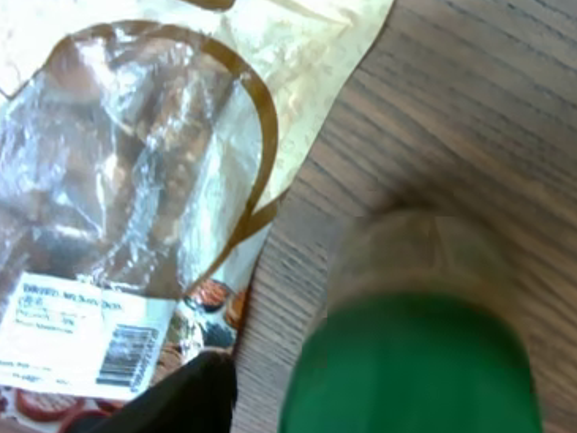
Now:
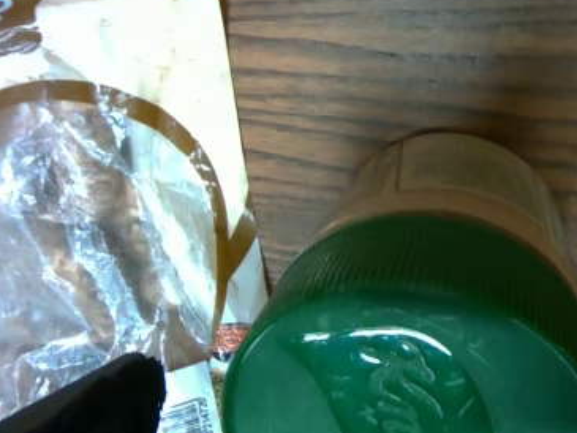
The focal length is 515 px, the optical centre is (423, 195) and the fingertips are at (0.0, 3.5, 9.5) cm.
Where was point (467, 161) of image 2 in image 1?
[481, 258]
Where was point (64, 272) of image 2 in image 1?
[113, 176]
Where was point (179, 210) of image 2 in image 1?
[230, 175]
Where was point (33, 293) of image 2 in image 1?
[75, 180]
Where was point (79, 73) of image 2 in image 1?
[235, 45]
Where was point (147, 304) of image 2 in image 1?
[159, 234]
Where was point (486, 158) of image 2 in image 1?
[489, 259]
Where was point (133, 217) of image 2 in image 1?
[185, 159]
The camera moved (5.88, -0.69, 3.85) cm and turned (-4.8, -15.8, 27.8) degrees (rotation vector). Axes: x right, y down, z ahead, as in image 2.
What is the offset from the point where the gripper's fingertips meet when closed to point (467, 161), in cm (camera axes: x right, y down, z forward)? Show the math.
Same point in image 1: (481, 258)
Lens distortion: small
Corrected for the turn = (481, 258) rotated by (4.8, 15.8, -27.8) degrees = (642, 147)
Parallax in x = 642 - 467 = 175 px
Pixels from centre = 642 - 423 = 219 px
Depth = (focal length * move right - pixels from centre * move ahead) / parallax = (515 * 5.88 - 219 * 3.85) / 175 = (3028.2 - 843.15) / 175 = 2185.05 / 175 = 12.5 cm
Right of the camera = (x - centre x) * depth / focal length = (467 - 423) * 12.5 / 515 = 1.1 cm
Down from the camera = (y - centre y) * depth / focal length = (161 - 195) * 12.5 / 515 = -0.8 cm
From the fingertips = (right, down, depth) - fingertips = (1.1, -0.8, 12.5) - (0.0, 3.5, 9.5) = (1.1, -4.3, 3.0) cm
If I closed now, would that point be between the fingertips? no
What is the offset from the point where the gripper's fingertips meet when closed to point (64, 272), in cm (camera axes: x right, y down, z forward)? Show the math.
Same point in image 1: (113, 176)
Lens distortion: small
Corrected for the turn = (113, 176) rotated by (4.8, 15.8, -27.8) degrees = (292, 237)
Parallax in x = 292 - 64 = 228 px
Pixels from centre = 292 - 423 = -131 px
Depth = (focal length * move right - pixels from centre * move ahead) / parallax = (515 * 5.88 - (-131) * 3.85) / 228 = (3028.2 - (-504.35)) / 228 = 3532.55 / 228 = 15.5 cm
Right of the camera ≈ -11.0 cm
Down from the camera ≈ 2.4 cm
From the fingertips = (right, down, depth) - fingertips = (-11.0, 2.4, 15.5) - (0.0, 3.5, 9.5) = (-11.0, -1.1, 6.0) cm
If I closed now, would that point be between the fingertips? no
